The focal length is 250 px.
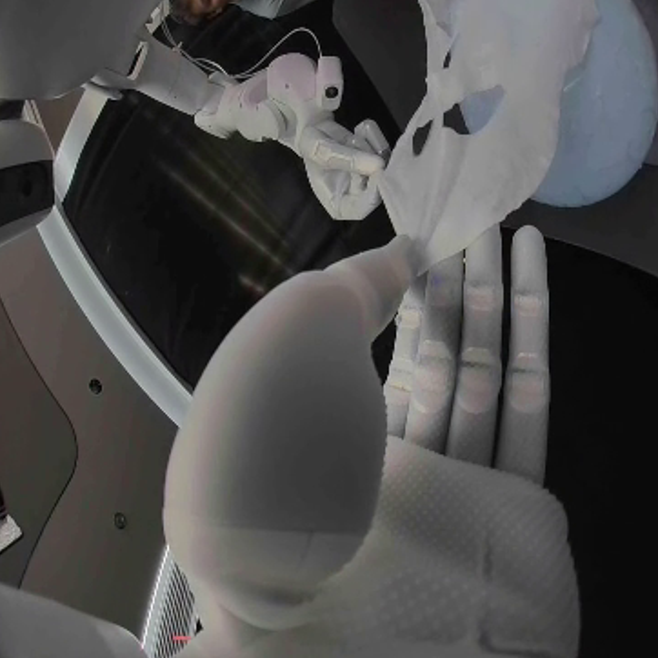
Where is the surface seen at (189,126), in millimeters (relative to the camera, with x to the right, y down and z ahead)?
(-698, -777, 961)

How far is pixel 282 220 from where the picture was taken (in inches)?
44.52

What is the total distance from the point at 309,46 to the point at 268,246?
0.828 metres

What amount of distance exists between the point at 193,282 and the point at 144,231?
0.373 m

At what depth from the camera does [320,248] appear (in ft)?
3.877

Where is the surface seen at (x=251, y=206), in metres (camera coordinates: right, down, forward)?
(-0.374, -0.462, 1.102)

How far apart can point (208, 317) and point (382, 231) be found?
979 mm

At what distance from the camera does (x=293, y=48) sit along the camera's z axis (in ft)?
2.928

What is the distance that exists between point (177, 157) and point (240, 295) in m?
0.663

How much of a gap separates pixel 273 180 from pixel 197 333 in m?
0.772

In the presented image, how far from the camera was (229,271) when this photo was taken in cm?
119.8

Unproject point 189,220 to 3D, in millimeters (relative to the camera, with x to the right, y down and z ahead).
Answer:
(-706, -426, 1106)

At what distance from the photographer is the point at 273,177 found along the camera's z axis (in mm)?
1061

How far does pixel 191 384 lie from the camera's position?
138.1cm

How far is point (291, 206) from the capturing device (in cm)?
111.0

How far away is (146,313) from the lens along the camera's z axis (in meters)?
1.244

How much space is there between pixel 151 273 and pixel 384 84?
1.327 m

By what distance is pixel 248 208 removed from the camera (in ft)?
3.621
